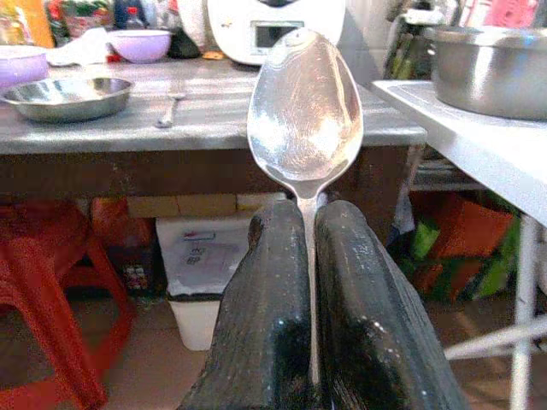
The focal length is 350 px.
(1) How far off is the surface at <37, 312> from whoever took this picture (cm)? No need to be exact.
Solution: 68 cm
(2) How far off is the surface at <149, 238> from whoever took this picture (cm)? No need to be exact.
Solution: 107 cm
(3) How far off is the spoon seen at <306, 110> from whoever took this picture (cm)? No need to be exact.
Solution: 12 cm
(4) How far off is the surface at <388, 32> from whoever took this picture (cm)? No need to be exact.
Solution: 104 cm
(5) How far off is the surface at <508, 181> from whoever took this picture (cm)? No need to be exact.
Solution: 36 cm
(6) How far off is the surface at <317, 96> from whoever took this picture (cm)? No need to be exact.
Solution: 13 cm
